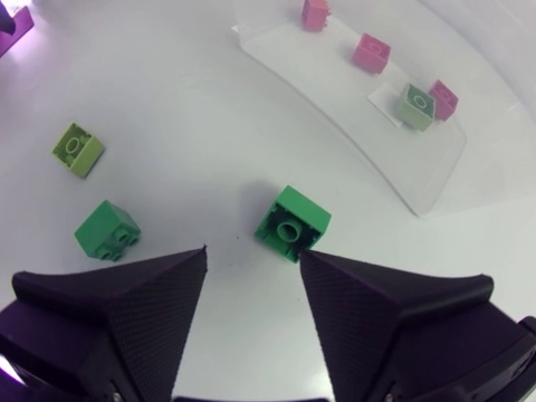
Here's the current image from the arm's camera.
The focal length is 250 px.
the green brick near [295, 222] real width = 3.2 centimetres
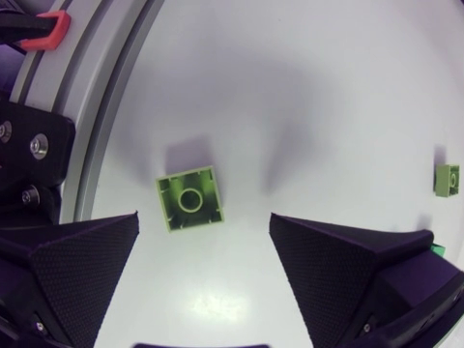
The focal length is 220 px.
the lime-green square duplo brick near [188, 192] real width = 3.2 centimetres
